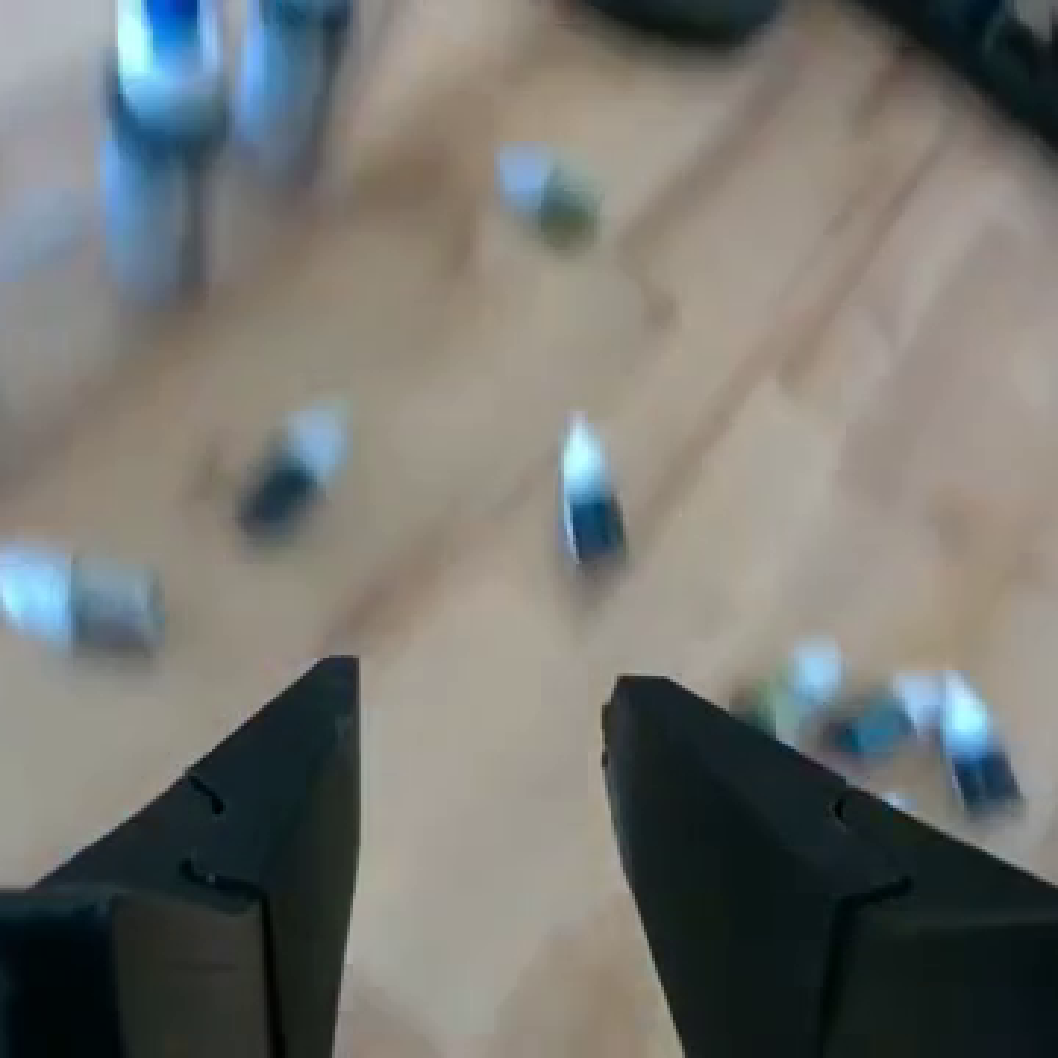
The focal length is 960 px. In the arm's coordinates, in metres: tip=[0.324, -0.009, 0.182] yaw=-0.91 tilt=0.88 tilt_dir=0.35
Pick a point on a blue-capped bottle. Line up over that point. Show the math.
Blue-capped bottle: pixel (168, 98)
Spot straight below the gripper: (225, 890)
Offset right in the picture ≈ -0.047 m
Offset up in the picture ≈ 0.182 m
Picture right, in the arm's axes = (cos(yaw), sin(yaw)) = (cos(-0.91), sin(-0.91)) = (0.614, -0.790)
Picture up, in the arm's axes = (-sin(yaw), cos(yaw)) = (0.790, 0.614)
Move = offset right · picture right + offset up · picture up = -0.047 · (0.614, -0.790) + 0.182 · (0.790, 0.614) = (0.115, 0.149) m
Target = tip + move = (0.324, -0.009) + (0.115, 0.149) = (0.439, 0.140) m
Distance to move = √(0.115² + 0.149²) = 0.188 m
Lined up to begin with (within 0.02 m)? 0.188 ≥ 0.02, so no
